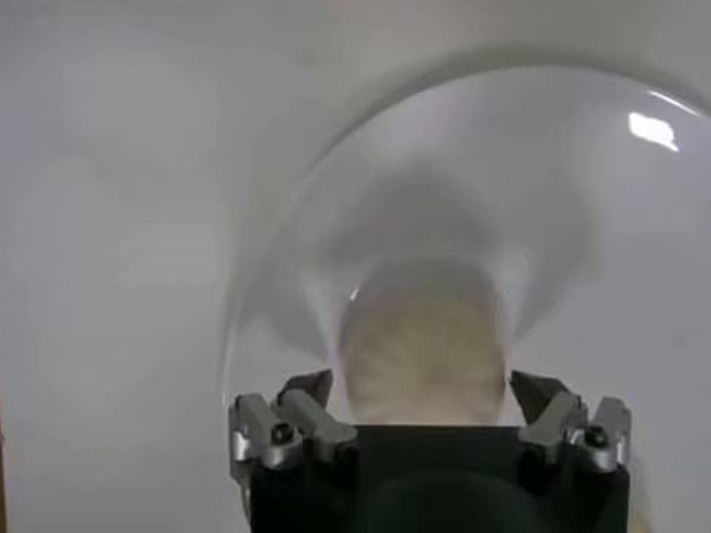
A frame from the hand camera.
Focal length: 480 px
How far does the camera sit from the baozi at x=422, y=355?
Answer:
0.242 m
Compute the depth of point x=710, y=413 in camera coordinates.
Answer:
0.241 m
Camera-to-point x=47, y=129 range?
Answer:
0.260 m
What's the depth of point x=688, y=472 in this frame?
Answer:
0.242 m
